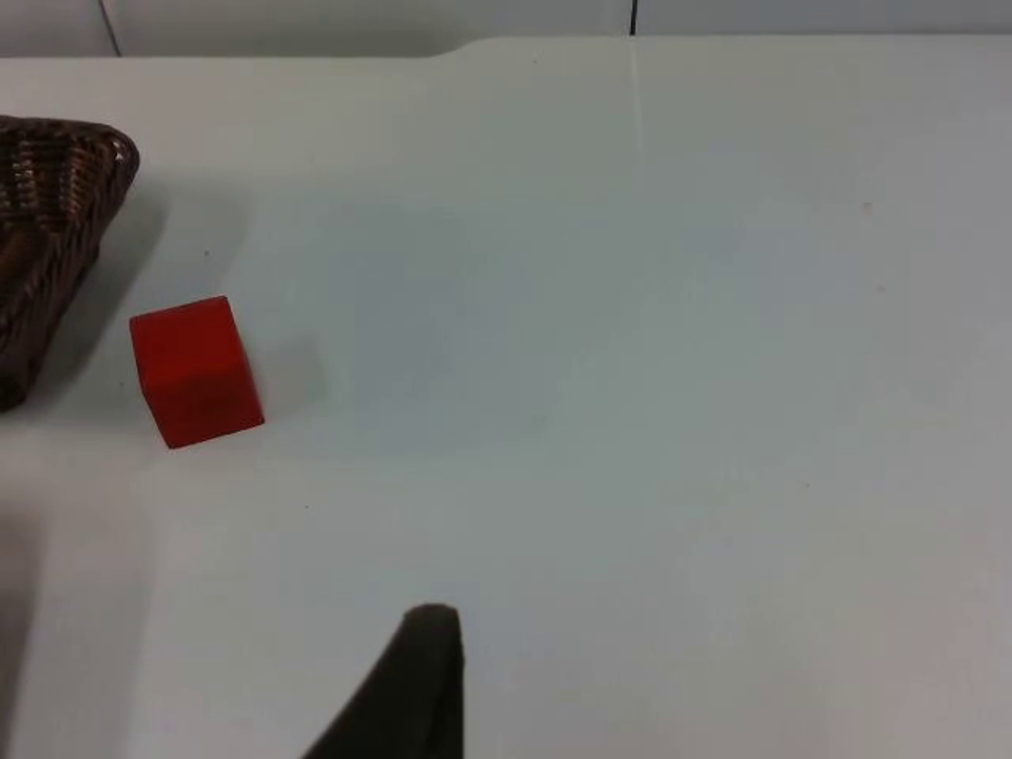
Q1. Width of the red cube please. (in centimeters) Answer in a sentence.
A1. The breadth of the red cube is about 4.9 cm.

